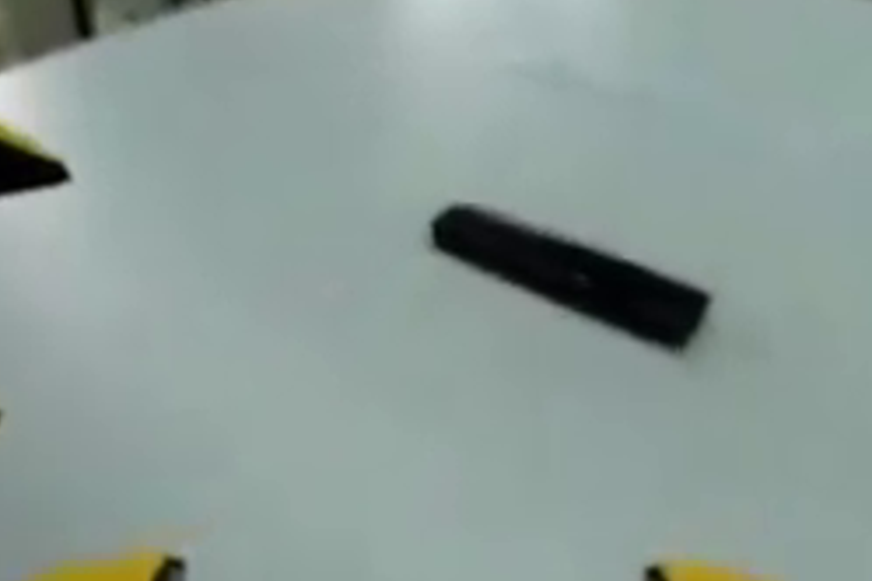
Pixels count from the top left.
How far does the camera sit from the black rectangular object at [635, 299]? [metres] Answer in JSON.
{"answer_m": 0.34}
